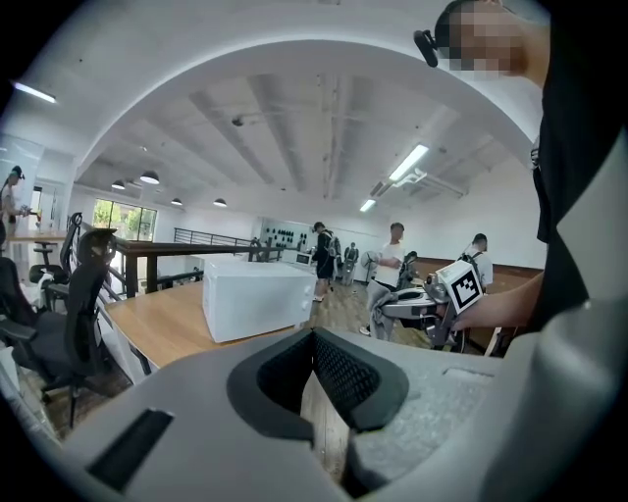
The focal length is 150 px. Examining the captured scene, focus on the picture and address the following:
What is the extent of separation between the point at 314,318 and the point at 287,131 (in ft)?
13.16

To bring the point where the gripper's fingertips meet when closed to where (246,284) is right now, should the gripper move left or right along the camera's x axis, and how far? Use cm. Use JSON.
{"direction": "left", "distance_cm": 23.5}

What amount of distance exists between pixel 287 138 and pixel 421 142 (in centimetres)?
286.0

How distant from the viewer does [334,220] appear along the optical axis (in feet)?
19.29

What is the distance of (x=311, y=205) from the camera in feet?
19.38

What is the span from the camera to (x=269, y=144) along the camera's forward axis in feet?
11.15

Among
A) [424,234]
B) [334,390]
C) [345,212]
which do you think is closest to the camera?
[334,390]

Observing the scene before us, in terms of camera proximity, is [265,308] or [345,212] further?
[345,212]

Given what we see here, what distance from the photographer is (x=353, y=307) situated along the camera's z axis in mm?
3413

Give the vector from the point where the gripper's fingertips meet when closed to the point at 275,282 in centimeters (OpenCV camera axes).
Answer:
(-15.6, 6.2, 45.3)

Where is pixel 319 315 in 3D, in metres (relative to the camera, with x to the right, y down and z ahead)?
(0.121, 1.218, 2.792)

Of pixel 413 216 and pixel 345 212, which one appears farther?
pixel 345 212

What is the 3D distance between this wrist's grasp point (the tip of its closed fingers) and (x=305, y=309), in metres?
0.64

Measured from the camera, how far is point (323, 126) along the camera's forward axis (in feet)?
8.07

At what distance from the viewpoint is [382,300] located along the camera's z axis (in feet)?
0.86

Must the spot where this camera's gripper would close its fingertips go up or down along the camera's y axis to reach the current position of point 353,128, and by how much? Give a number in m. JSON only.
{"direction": "up", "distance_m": 2.478}

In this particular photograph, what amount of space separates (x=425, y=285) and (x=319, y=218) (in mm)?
5847

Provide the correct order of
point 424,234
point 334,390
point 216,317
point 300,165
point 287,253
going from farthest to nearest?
point 300,165 > point 424,234 > point 287,253 > point 216,317 > point 334,390

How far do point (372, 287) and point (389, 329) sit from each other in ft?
0.34

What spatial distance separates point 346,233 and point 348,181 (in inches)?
81.03

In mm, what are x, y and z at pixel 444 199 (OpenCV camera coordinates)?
(3337, -1370, 2920)

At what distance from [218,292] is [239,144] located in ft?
15.65

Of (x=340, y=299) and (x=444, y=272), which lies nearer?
(x=444, y=272)

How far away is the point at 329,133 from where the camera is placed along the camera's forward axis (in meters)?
2.45

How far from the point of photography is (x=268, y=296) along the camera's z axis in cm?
54.8

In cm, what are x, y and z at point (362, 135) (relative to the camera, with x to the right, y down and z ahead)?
(99.3, -237.7, 245.7)

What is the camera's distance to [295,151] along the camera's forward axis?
3.55 m
